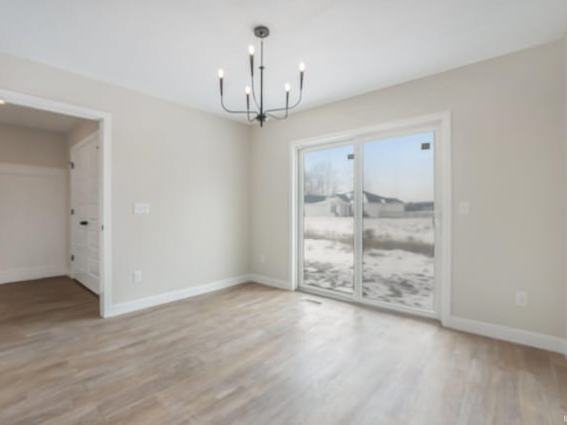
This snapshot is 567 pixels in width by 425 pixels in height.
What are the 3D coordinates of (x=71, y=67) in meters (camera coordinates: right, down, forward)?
(-2.17, -1.48, 2.73)

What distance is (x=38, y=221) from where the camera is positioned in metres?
4.76

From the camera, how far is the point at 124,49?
2.46 metres

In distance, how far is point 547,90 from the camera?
252cm

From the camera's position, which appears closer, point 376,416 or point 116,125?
point 376,416

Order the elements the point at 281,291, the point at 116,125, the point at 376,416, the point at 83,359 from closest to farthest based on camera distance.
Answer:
the point at 376,416 → the point at 83,359 → the point at 116,125 → the point at 281,291

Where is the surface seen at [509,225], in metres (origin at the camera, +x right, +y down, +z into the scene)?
(2.06, 0.12, 2.67)

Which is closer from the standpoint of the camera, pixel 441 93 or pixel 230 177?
pixel 441 93

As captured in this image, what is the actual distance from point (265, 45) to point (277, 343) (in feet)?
8.75

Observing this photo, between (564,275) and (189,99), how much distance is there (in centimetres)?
428

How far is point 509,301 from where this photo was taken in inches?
105

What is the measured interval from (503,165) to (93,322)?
173 inches

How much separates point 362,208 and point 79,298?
404cm

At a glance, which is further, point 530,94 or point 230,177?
point 230,177

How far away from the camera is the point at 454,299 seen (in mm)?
2940

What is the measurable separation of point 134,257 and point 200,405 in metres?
2.19

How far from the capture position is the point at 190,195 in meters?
3.93

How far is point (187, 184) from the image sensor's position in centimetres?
389

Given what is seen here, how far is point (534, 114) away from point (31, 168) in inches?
273

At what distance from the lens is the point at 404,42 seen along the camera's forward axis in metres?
2.47

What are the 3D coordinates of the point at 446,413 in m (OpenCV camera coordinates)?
(0.96, 1.18, 1.70)

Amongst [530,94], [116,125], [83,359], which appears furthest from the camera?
[116,125]

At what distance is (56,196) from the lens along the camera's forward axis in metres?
4.93
